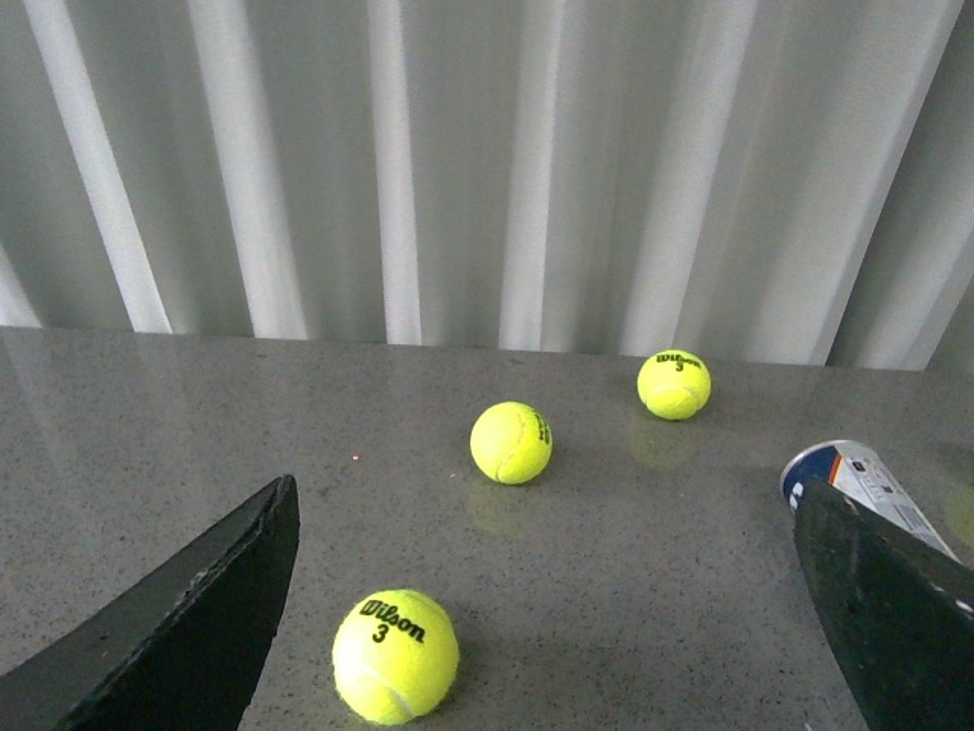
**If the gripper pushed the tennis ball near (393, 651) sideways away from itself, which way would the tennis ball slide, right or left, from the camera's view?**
Left

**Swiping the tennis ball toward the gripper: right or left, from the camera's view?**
Right

